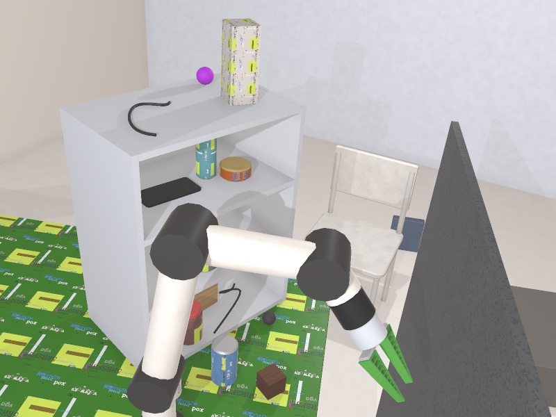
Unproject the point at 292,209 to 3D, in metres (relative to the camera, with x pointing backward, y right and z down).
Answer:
(-1.507, 0.041, 0.003)

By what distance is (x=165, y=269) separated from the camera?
0.920 m

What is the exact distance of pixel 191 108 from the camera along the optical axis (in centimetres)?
128.3

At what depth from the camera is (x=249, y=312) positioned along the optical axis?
5.260 feet

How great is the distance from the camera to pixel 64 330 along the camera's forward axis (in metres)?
1.509

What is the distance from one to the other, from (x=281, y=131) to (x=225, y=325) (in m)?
0.569

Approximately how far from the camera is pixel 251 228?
1612mm

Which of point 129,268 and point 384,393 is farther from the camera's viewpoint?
point 384,393

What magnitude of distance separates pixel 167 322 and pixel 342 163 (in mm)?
1912

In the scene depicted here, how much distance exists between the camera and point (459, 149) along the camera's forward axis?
1.369 m

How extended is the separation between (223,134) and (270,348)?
638 mm

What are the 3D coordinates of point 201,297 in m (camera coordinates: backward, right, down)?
(-1.558, -0.219, 0.253)

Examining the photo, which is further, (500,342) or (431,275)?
(431,275)

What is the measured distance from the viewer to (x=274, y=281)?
1.675m

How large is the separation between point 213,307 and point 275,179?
0.443m

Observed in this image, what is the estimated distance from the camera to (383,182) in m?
2.735

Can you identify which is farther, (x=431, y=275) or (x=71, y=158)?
(x=431, y=275)

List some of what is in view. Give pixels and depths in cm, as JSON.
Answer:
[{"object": "phone", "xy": [168, 192], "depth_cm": 133.5}, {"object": "can", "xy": [235, 169], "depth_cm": 140.6}]
